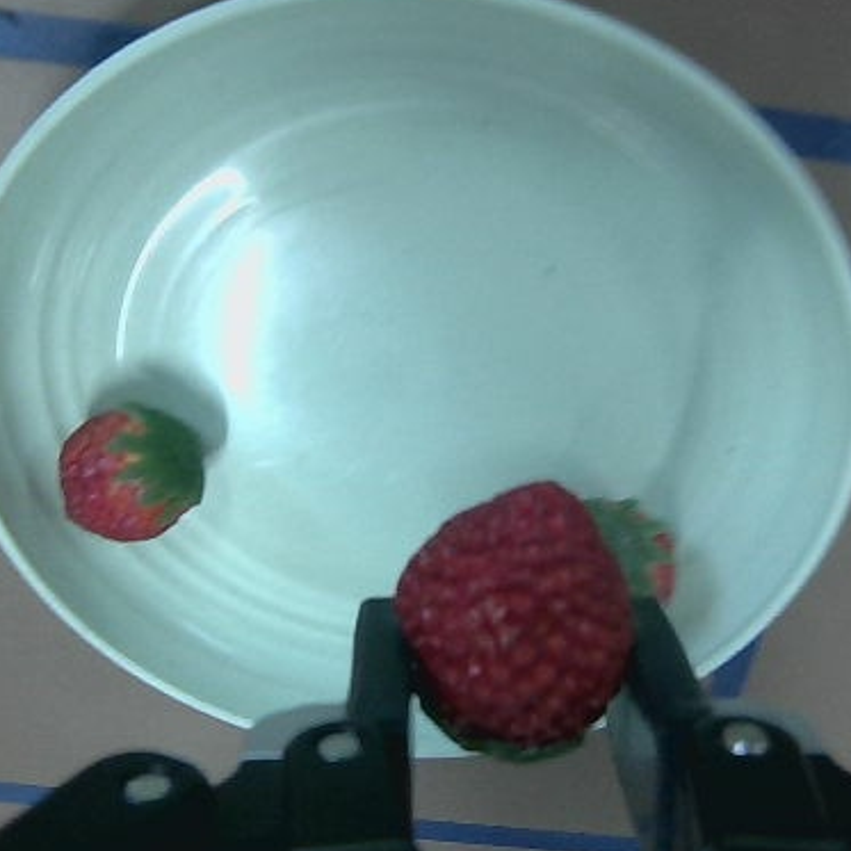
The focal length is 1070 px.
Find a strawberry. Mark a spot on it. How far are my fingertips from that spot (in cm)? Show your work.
Where the fingertips would meet: at (514, 659), depth ≈ 15.9 cm
Strawberry: at (133, 459), depth ≈ 23.3 cm
Forward = object depth - fingertip depth = 23.3 - 15.9 = 7.4 cm
Right of the fingertips ≈ -7.8 cm
Down from the fingertips ≈ -2.6 cm
Distance = √(forward² + right² + down²) = √(7.4² + (-7.8)² + (-2.6)²) = 11.1 cm
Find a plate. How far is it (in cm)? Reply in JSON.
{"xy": [443, 242], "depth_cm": 23.0}
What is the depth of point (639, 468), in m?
0.257
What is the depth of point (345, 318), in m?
0.239
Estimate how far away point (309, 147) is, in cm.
21.8
